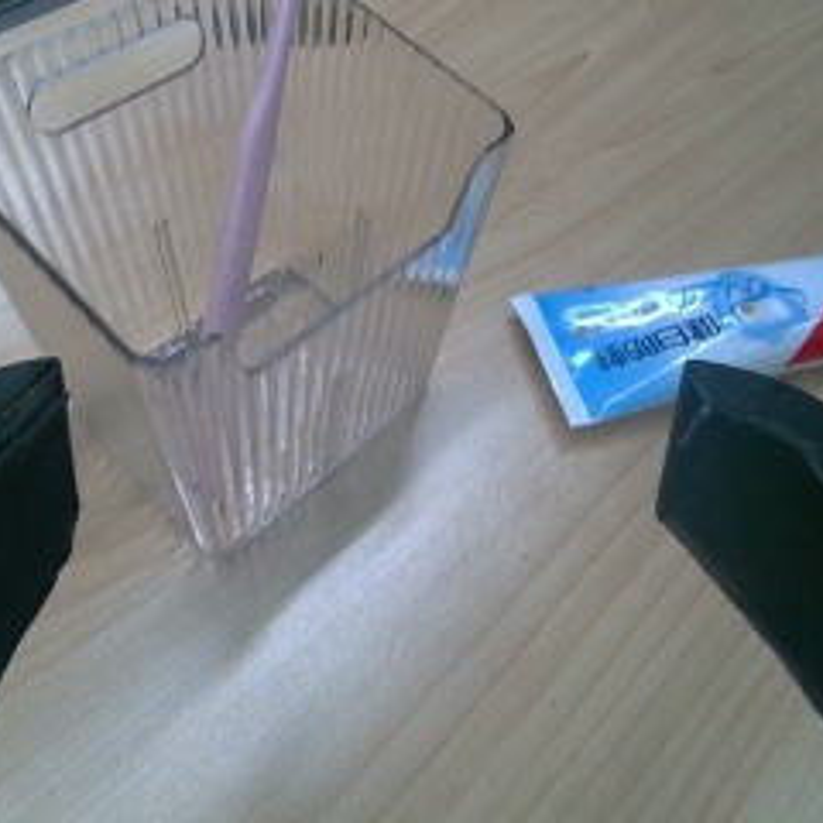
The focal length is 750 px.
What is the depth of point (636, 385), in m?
0.248
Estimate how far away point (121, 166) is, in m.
0.209
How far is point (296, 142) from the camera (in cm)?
24.2
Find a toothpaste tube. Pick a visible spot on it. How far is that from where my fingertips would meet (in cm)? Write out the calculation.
Where the fingertips would meet: pixel (355, 379), depth ≈ 10.8 cm
Toothpaste tube: pixel (769, 317), depth ≈ 24.9 cm
Forward = object depth − fingertip depth = 24.9 − 10.8 = 14.1 cm
Right of the fingertips ≈ 14.5 cm
Down from the fingertips ≈ -2.7 cm
Distance = √(forward² + right² + down²) = √(14.1² + 14.5² + (-2.7)²) = 20.4 cm
